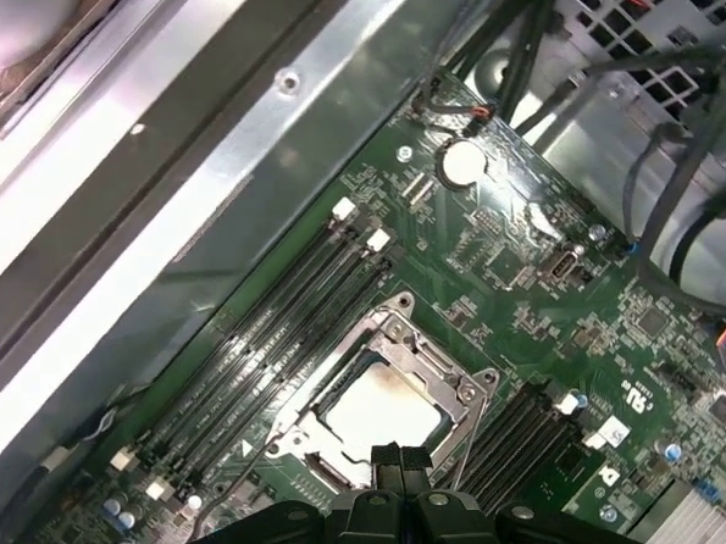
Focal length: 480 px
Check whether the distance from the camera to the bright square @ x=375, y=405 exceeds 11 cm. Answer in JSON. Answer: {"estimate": true}
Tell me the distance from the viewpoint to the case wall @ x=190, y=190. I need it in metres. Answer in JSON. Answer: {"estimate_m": 0.081}
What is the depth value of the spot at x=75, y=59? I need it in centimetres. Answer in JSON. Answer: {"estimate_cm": 25.2}
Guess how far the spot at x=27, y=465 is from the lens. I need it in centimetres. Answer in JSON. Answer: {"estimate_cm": 16.6}
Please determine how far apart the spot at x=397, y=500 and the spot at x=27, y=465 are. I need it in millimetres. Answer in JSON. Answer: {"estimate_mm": 135}
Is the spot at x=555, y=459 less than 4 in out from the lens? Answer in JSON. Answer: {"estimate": false}
